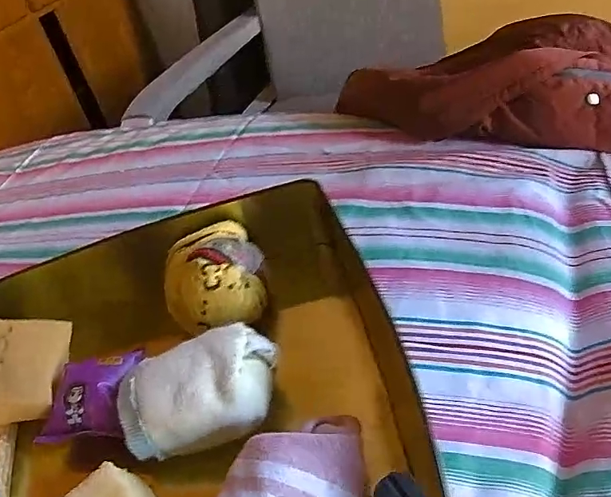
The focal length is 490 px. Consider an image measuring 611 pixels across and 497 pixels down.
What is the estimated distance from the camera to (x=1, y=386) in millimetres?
224

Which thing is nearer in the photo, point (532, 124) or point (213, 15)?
point (532, 124)

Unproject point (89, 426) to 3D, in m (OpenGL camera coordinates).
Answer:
(-0.107, -0.089, -0.219)

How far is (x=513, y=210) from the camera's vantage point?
330 mm

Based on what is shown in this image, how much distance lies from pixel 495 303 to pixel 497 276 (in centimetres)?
2.2

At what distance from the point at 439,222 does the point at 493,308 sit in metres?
0.082

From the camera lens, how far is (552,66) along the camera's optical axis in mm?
337

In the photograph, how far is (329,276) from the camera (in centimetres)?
30.9

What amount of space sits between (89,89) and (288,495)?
4.036 feet

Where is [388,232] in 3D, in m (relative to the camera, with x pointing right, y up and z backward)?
(0.057, 0.012, -0.332)

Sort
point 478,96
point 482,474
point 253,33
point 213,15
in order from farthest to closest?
point 213,15
point 253,33
point 478,96
point 482,474

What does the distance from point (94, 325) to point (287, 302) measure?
0.135 metres

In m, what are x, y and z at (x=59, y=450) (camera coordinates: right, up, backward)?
(-0.138, -0.114, -0.238)

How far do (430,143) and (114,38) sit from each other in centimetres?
113.5

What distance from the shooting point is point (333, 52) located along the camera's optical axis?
0.949m

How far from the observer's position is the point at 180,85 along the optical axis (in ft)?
2.458

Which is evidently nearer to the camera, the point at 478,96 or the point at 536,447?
the point at 536,447

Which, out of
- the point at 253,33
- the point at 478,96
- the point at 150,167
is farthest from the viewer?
the point at 253,33

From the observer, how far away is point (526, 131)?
0.370m

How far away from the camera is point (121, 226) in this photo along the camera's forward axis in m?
0.407

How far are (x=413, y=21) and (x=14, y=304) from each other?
0.838 m

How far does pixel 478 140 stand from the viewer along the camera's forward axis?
1.319 feet

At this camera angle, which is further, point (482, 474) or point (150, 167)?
point (150, 167)
